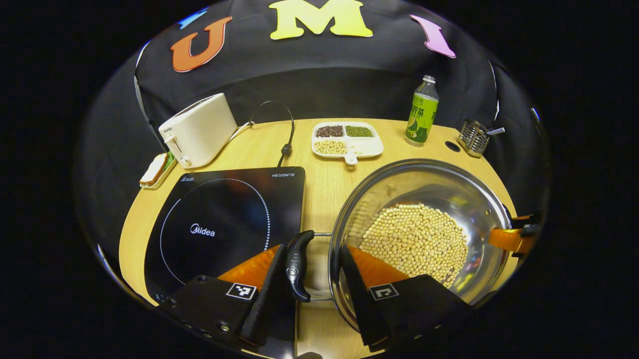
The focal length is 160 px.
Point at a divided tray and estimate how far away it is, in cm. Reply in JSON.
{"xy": [347, 139], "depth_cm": 33.7}
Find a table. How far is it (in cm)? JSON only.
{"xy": [324, 184], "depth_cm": 26.9}
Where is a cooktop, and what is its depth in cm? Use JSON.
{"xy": [224, 224], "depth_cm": 17.0}
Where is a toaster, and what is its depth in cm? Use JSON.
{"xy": [199, 129], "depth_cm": 27.2}
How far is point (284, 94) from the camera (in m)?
0.460
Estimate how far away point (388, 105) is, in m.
0.490
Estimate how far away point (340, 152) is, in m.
0.310
